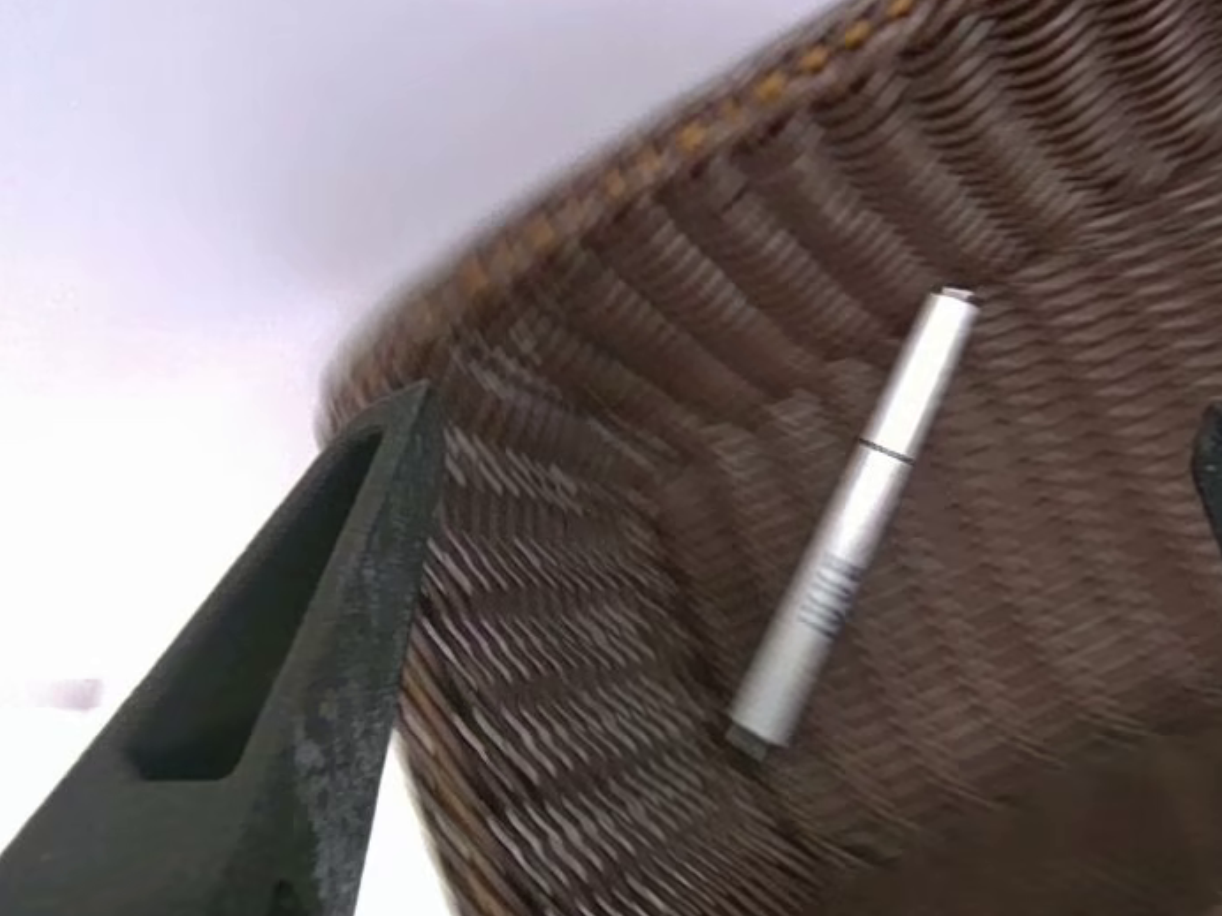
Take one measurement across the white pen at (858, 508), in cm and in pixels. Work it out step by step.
Physical size ≈ 13.9 cm
Edge pixels: (748, 749), (959, 290)
Size in the image = √((959 − 748)² + (749 − 290)²) = 505 px
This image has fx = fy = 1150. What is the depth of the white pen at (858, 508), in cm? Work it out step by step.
Distance = focal length × physical size / size in the image = 1150 × 13.9 / 505 = 31.7 cm
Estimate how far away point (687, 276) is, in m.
0.283
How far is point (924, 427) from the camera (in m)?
0.314
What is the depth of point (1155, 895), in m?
0.203
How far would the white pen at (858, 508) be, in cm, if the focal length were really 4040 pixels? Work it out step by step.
Distance = focal length × physical size / size in the image = 4040 × 13.9 / 505 = 111.2 cm
